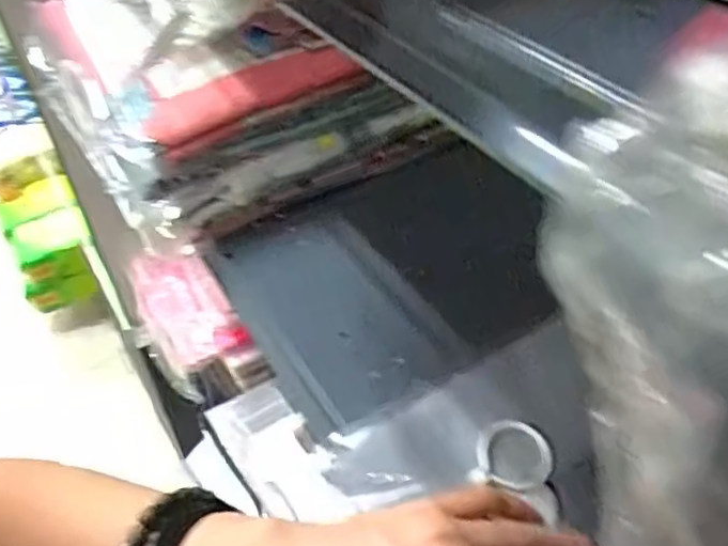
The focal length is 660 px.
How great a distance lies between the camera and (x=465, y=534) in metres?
0.332

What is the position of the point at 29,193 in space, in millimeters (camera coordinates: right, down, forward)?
(-1104, -262, 2244)

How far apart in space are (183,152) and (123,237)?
41.9 cm

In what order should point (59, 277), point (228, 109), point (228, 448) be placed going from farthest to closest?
point (59, 277) > point (228, 448) > point (228, 109)

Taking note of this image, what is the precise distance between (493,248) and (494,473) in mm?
406

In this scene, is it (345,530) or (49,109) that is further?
(49,109)

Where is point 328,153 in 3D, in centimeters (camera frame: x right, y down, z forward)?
(-3.5, -12.1, 67.0)

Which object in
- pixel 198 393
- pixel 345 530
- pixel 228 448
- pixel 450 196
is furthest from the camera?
pixel 198 393

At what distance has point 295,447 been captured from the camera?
79.1 centimetres

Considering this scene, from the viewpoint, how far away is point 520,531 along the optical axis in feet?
1.127

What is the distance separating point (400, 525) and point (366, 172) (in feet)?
1.433

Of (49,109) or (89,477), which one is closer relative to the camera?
(89,477)

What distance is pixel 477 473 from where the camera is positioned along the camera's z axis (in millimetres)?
380

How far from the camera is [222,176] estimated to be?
62.4cm

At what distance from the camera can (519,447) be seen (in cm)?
39.7

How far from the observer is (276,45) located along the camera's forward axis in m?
0.648

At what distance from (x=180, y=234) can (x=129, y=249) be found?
15.61 inches

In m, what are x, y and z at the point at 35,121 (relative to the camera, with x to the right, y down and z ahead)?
(-1.217, -0.565, 2.522)

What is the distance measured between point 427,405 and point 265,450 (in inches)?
16.50

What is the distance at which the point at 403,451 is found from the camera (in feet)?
1.348

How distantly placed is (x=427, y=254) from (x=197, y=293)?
0.374 m

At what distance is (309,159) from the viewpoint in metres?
0.663

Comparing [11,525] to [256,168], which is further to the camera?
[256,168]
